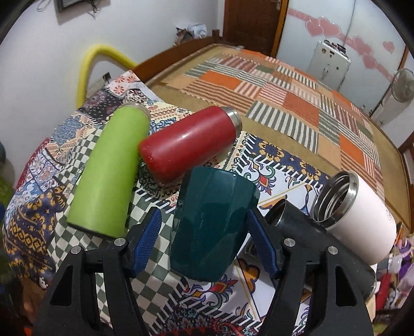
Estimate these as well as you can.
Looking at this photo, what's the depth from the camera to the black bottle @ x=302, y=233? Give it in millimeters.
Roughly 102 mm.
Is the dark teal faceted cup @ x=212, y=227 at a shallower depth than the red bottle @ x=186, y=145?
Yes.
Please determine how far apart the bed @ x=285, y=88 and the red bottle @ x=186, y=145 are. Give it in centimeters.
Close to 74.2 cm.
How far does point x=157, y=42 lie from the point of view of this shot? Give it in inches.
44.5 in, roughly.
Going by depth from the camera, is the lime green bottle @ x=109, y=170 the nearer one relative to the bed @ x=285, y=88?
Yes.
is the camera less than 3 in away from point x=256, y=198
No.
